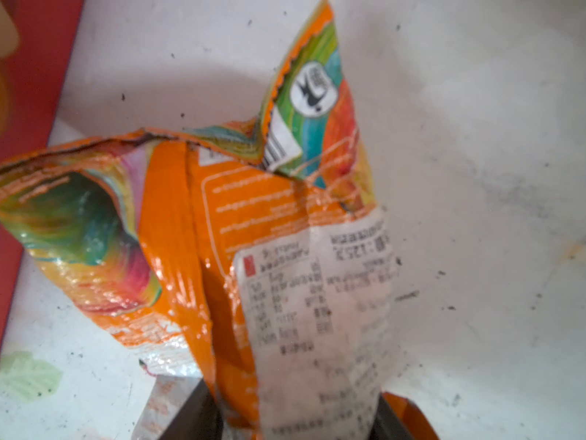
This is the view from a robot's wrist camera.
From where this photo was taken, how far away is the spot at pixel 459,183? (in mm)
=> Roughly 93 mm from the viewpoint.
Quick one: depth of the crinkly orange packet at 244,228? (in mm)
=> Its depth is about 60 mm.
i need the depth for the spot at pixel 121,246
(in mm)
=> Approximately 63 mm.
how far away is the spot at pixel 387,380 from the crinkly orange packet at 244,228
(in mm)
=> roughly 94 mm
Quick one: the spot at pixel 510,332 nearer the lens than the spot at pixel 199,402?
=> no
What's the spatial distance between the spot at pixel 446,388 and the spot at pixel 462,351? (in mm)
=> Roughly 17 mm.
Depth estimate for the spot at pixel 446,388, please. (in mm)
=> The spot at pixel 446,388 sits about 104 mm away.
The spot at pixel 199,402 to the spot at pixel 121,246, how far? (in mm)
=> Approximately 45 mm.
